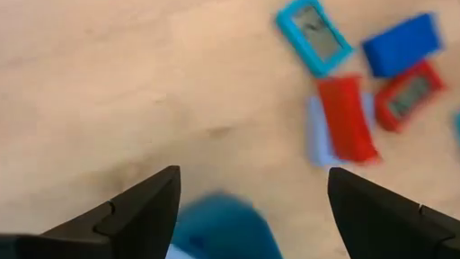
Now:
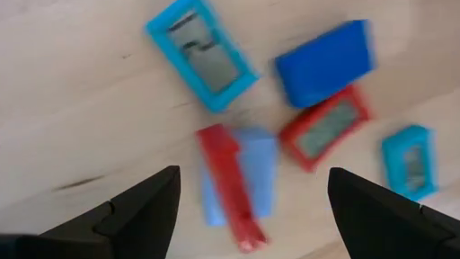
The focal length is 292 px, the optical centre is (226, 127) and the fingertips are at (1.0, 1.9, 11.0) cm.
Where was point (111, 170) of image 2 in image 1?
[243, 120]
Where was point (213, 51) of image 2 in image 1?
[322, 31]
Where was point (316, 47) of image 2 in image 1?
[396, 29]
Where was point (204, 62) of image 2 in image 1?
[316, 38]
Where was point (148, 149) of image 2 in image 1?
[269, 105]
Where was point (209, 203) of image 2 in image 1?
[319, 146]
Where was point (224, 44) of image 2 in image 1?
[329, 27]
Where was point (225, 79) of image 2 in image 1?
[330, 50]
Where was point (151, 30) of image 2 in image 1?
[279, 17]
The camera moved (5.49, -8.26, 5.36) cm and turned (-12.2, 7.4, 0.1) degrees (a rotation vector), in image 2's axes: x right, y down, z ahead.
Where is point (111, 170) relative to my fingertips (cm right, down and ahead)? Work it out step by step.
Same point in image 1: (243, 120)
Lens distortion: small
With the camera's turn undone = (243, 120) rotated by (12.2, -7.4, -0.1) degrees = (205, 56)
Parallax in y = 56 - 170 = -114 px
Pixels from centre = 56 - 127 = -71 px
Depth = (focal length · move down - pixels from centre · move ahead) / parallax = (292 · (-8.26) - (-71) · 5.36) / (-114) = (-2411.92 - (-380.56)) / (-114) = -2031.36 / (-114) = 17.8 cm
Right of the camera = (x - centre x) · depth / focal length = (111 - 226) · 17.8 / 292 = -7.0 cm
Down from the camera = (y - centre y) · depth / focal length = (170 - 127) · 17.8 / 292 = 2.6 cm
Offset = (right, down, depth) - fingertips = (-7.0, 2.6, 17.8) - (1.0, 1.9, 11.0) = (-8.0, 0.7, 6.8) cm
Is that point where the fingertips would close? no
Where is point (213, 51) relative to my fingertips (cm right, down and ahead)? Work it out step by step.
Same point in image 1: (322, 31)
Lens distortion: small
With the camera's turn undone = (322, 31) rotated by (12.2, -7.4, -0.1) degrees = (289, -40)
Parallax in y = -40 - 51 = -91 px
Pixels from centre = -40 - 127 = -167 px
Depth = (focal length · move down - pixels from centre · move ahead) / parallax = (292 · (-8.26) - (-167) · 5.36) / (-91) = (-2411.92 - (-895.12)) / (-91) = -1516.8 / (-91) = 16.7 cm
Right of the camera = (x - centre x) · depth / focal length = (213 - 226) · 16.7 / 292 = -0.7 cm
Down from the camera = (y - centre y) · depth / focal length = (51 - 127) · 16.7 / 292 = -4.3 cm
Offset = (right, down, depth) - fingertips = (-0.7, -4.3, 16.7) - (1.0, 1.9, 11.0) = (-1.7, -6.2, 5.7) cm
Is that point where the fingertips would close? no
